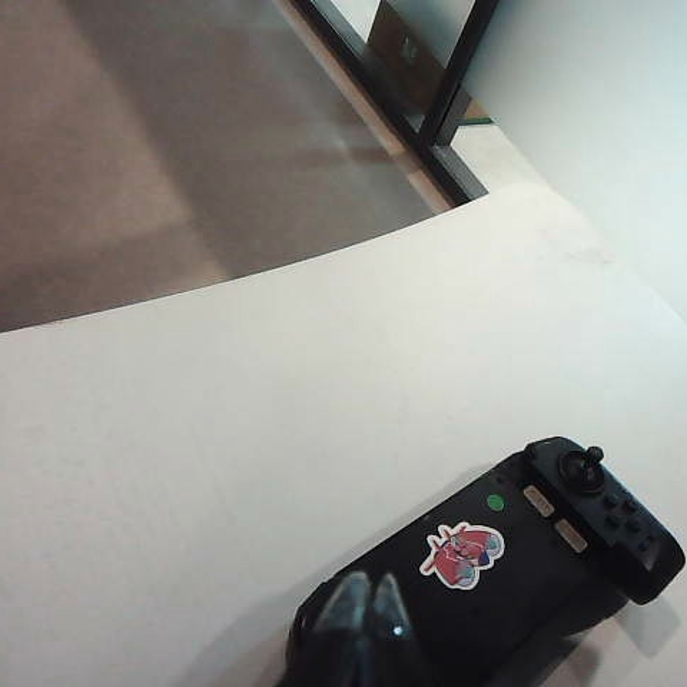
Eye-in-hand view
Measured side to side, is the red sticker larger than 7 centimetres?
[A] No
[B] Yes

A

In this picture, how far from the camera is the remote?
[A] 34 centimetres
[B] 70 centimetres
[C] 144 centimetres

A

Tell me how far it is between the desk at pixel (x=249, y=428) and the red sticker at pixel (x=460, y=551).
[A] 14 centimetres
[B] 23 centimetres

A

